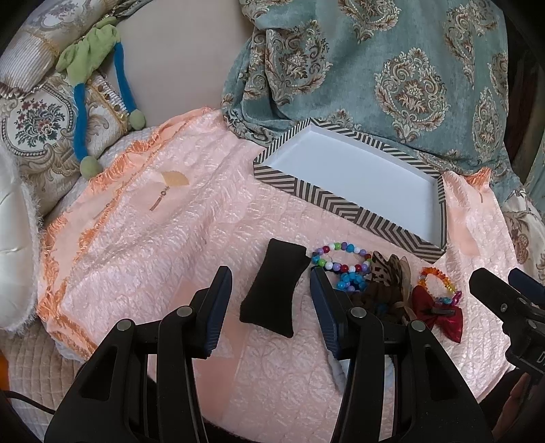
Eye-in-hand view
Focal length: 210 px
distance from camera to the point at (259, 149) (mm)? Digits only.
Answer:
411
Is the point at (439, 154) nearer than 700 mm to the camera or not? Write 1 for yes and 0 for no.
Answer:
1
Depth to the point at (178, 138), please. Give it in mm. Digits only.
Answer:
416
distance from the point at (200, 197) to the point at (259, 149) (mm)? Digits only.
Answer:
186
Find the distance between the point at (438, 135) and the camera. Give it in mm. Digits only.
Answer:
372
